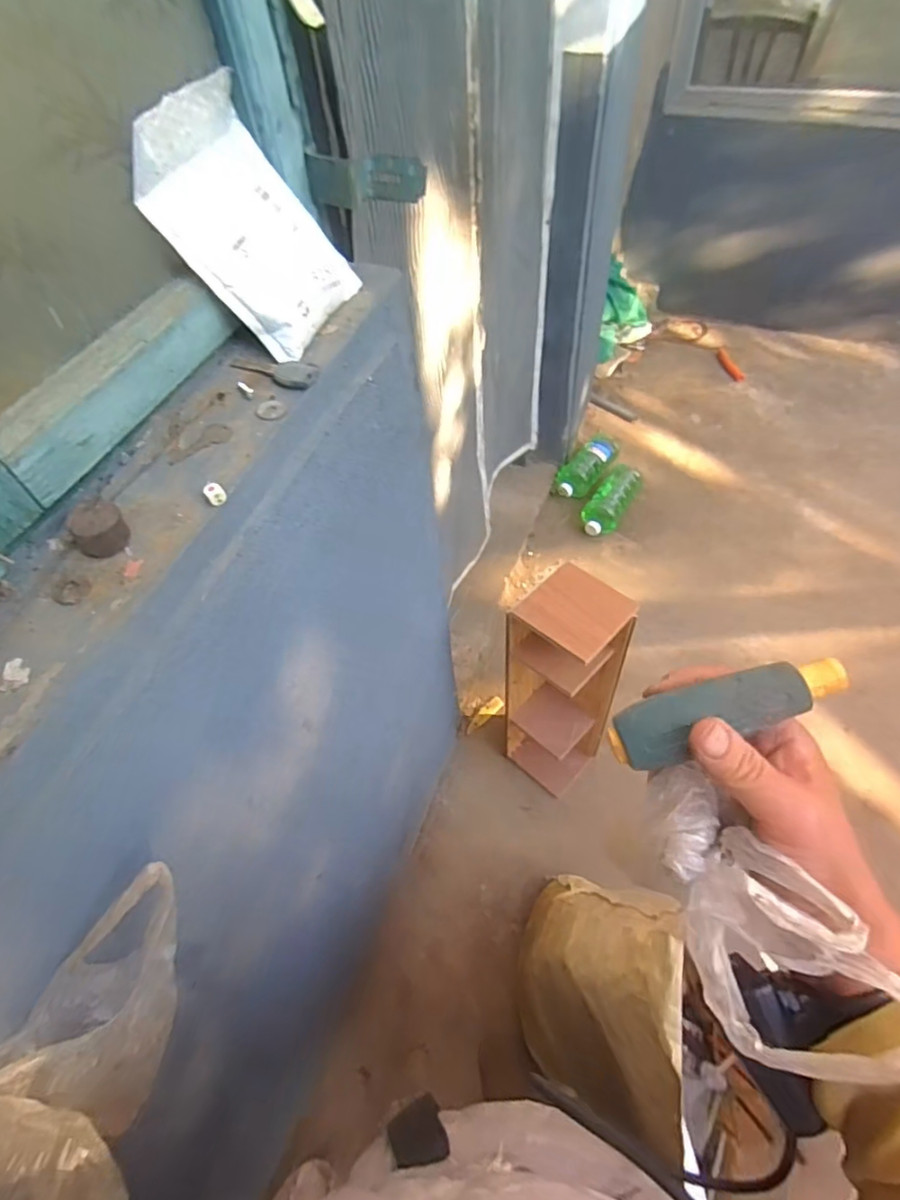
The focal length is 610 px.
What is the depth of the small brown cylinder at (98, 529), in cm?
39.6
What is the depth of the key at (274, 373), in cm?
50.5
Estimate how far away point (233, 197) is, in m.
0.47
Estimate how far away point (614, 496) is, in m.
1.69
